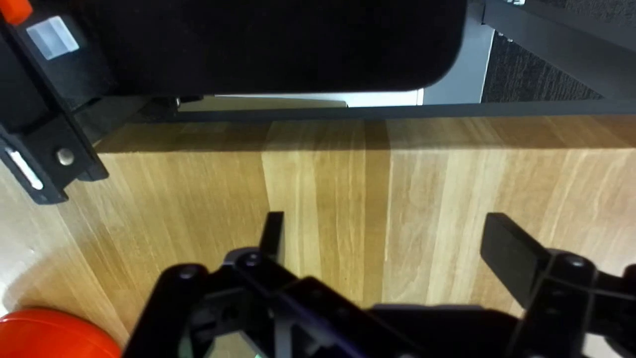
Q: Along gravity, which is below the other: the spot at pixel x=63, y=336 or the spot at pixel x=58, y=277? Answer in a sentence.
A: The one that's lower is the spot at pixel x=58, y=277.
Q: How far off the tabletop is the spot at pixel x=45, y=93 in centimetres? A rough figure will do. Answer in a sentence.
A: Measured up from the tabletop, the spot at pixel x=45, y=93 is at 4 cm.
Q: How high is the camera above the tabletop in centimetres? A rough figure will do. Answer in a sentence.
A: The lens's height over the tabletop is 17 cm.
